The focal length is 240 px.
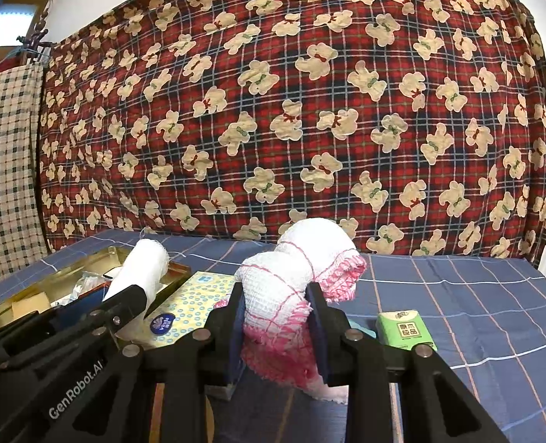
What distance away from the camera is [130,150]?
0.479 meters

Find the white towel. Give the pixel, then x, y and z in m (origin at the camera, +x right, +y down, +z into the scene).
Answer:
[143,267], at (-0.093, 0.033, 0.149)

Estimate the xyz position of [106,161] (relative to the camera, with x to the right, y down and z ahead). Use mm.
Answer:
(-445, -165, 506)

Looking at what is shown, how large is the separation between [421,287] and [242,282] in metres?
0.322

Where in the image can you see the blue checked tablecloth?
(484, 302)

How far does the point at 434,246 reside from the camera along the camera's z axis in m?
0.405

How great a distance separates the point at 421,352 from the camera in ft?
0.195

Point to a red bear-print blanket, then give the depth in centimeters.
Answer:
(310,117), 38.5 centimeters

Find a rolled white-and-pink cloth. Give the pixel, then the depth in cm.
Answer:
(291, 267), 10.9 cm

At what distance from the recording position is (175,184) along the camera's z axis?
480 millimetres

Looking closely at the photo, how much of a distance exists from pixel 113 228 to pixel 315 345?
749 mm

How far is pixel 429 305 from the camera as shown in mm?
259

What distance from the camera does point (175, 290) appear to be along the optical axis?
9.36 inches

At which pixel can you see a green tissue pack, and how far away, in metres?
[405,329], 0.190 metres

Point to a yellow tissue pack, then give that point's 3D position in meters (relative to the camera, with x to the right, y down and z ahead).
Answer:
[191, 306], at (-0.075, 0.077, 0.198)

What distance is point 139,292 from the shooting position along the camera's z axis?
5.13 inches

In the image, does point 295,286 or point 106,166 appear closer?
point 295,286

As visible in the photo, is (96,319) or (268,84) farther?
(268,84)

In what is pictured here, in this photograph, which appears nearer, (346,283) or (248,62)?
(346,283)

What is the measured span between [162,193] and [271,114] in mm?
297

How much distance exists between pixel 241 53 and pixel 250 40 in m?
0.037

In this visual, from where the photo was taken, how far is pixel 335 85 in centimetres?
35.7

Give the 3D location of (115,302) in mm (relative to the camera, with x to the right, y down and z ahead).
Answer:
(-90, 45, 107)
